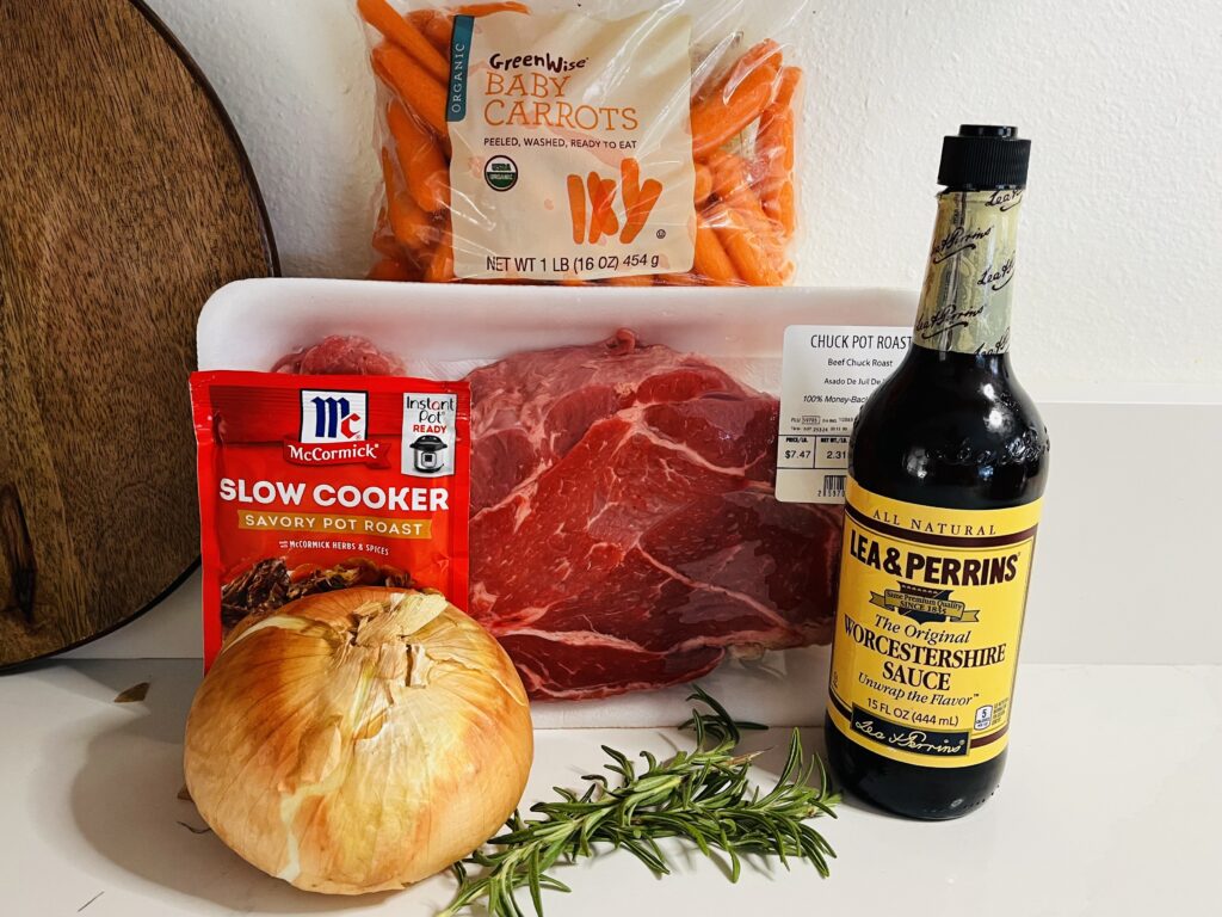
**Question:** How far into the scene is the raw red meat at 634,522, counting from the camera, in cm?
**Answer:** Around 55.2 cm.

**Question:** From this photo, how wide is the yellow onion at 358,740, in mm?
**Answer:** Just about 110 mm.

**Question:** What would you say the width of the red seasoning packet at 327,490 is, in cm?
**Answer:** About 10.2 cm.

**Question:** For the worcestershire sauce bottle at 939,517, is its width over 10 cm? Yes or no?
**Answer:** no

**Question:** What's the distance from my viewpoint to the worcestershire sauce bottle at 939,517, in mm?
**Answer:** Roughly 473 mm.

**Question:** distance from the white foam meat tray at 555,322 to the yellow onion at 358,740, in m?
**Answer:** Roughly 0.178 m.

